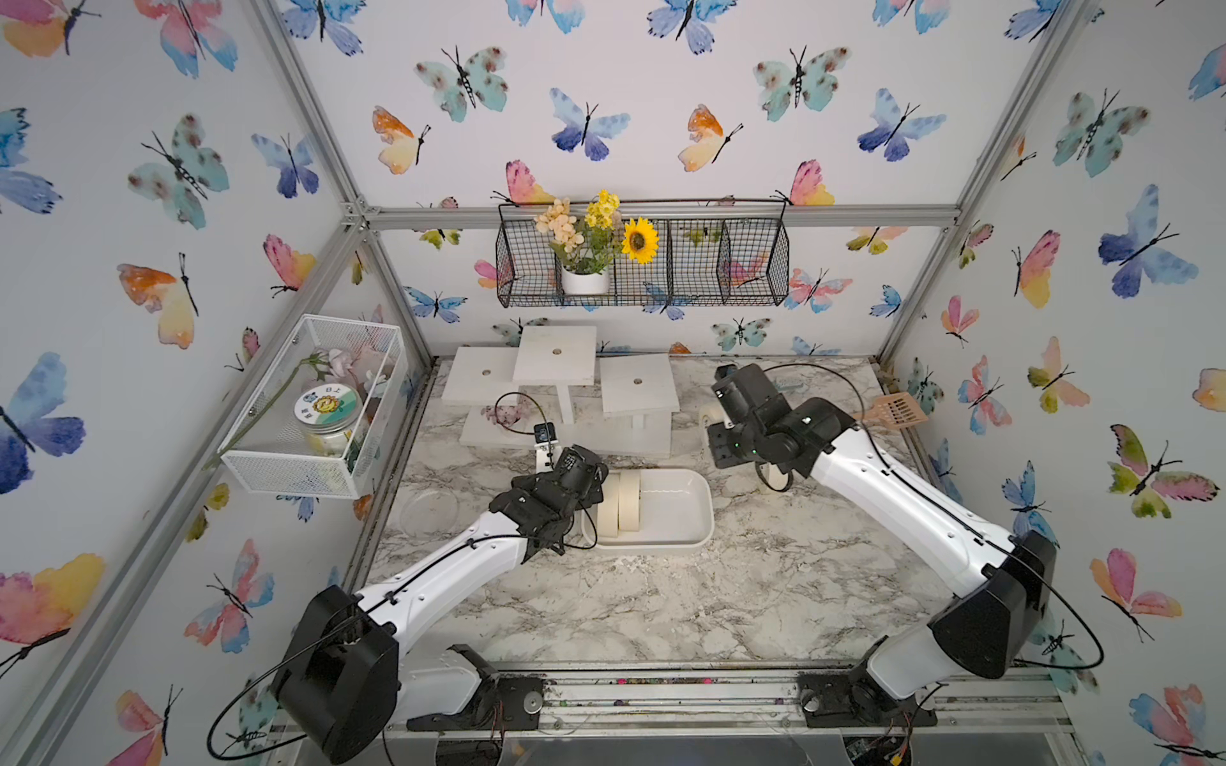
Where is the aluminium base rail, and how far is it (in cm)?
(985, 705), 75.8 cm
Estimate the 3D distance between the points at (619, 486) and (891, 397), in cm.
71.9
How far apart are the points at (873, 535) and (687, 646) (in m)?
0.427
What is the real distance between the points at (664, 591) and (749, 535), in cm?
20.2
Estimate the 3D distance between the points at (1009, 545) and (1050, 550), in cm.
3.4
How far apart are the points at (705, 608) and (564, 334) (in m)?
0.575
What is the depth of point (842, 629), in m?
0.826
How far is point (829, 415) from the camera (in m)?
0.543
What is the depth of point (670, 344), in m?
1.255
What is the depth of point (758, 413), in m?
0.580
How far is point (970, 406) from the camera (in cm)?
95.6
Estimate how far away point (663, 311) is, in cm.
117.4
